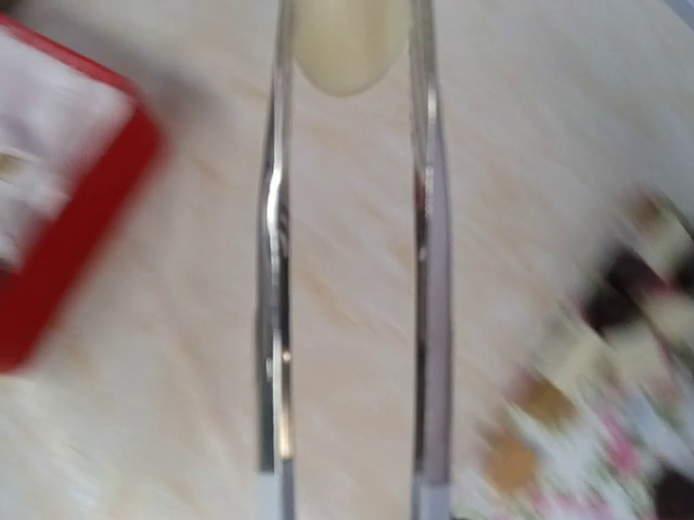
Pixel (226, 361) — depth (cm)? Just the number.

29.6

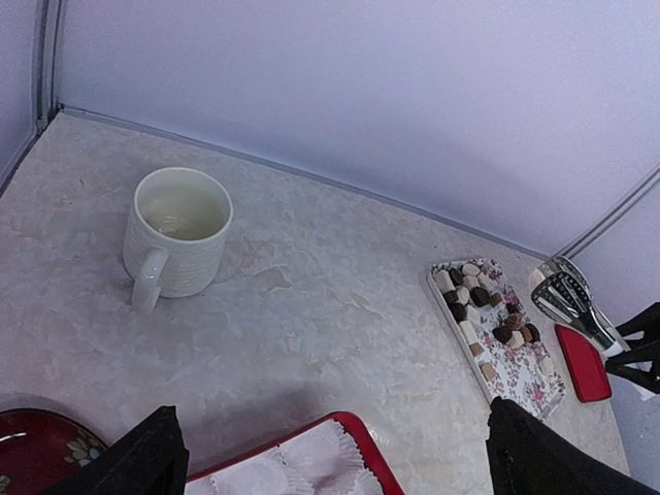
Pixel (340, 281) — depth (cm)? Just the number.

44.8

